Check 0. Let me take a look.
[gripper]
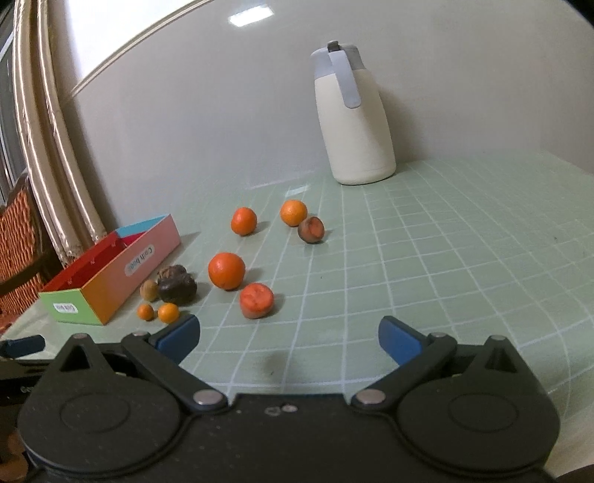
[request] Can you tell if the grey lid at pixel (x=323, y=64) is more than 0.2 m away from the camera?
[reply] Yes.
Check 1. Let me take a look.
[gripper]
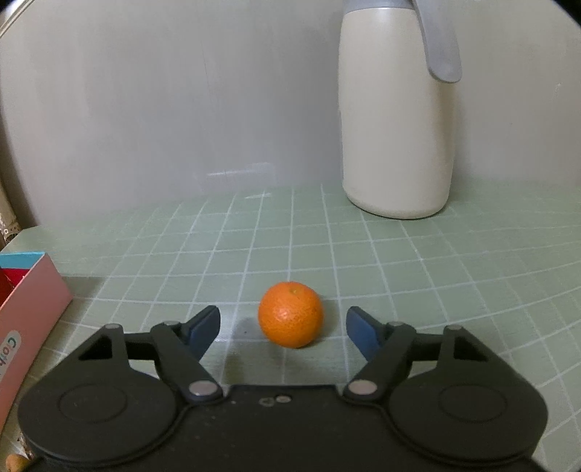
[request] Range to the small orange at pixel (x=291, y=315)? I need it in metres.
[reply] About 0.138 m.
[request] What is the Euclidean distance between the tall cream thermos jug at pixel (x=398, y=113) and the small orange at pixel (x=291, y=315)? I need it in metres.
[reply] About 0.185 m.
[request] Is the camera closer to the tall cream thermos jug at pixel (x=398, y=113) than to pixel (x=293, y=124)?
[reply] Yes.
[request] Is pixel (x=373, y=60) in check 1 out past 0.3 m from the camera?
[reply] No.
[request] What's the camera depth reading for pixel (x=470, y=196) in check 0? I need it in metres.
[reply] About 0.315 m.
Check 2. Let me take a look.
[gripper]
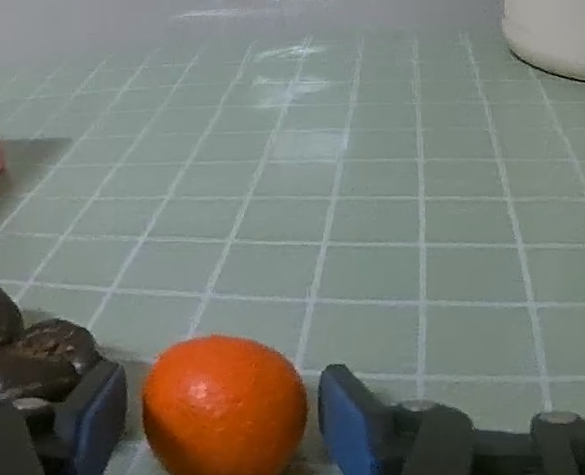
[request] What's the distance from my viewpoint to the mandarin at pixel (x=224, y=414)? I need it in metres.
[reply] About 0.133 m.
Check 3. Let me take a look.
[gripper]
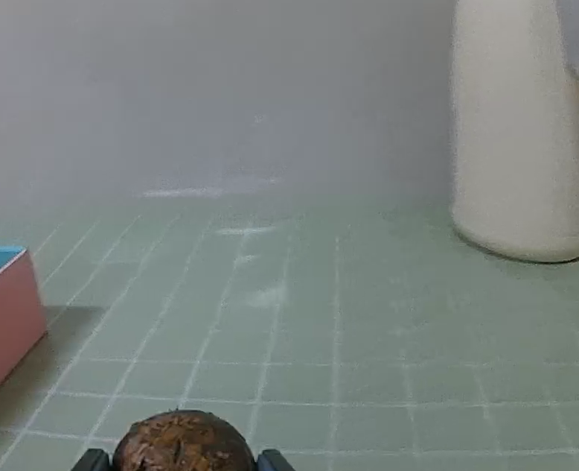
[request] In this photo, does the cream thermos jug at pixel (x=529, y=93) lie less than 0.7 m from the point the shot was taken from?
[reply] Yes.
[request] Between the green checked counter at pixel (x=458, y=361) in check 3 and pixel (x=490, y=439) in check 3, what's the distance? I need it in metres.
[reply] About 0.060 m.
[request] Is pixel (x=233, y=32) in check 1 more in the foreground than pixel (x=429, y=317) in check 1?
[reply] No.
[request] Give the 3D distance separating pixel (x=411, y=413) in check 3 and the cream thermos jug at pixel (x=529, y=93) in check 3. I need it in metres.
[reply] About 0.233 m.
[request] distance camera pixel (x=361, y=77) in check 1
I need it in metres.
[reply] About 0.197 m.
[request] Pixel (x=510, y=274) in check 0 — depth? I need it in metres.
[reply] About 0.171 m.
